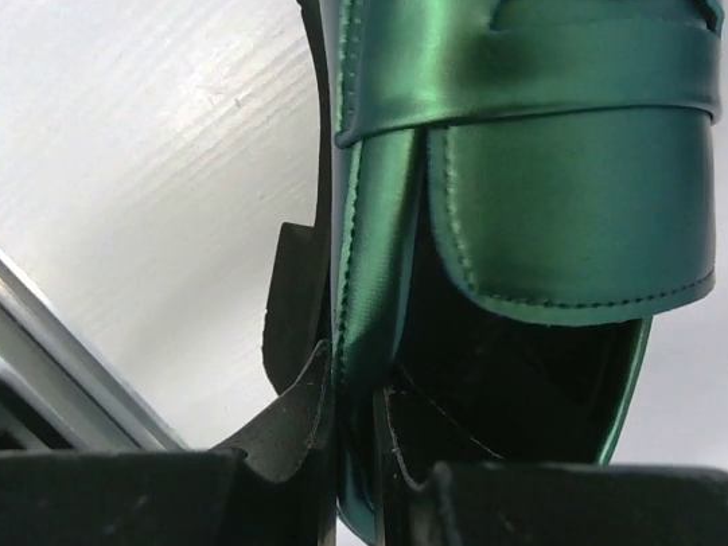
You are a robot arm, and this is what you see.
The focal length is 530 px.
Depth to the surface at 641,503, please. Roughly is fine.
That's 3 cm.
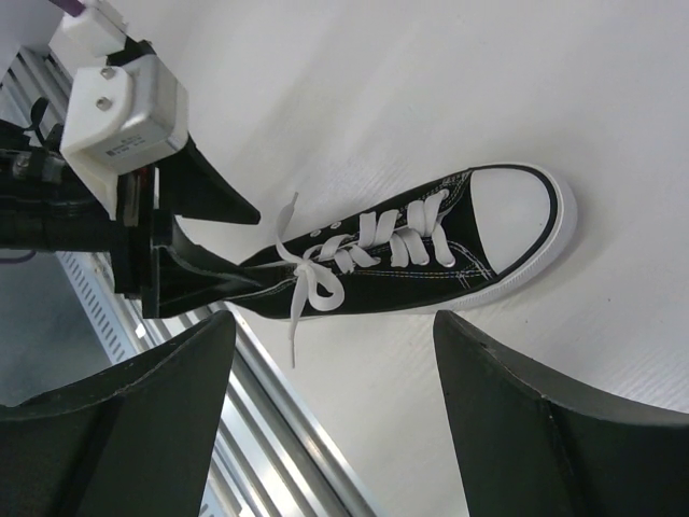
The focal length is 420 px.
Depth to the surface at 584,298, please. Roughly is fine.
That's 27 cm.
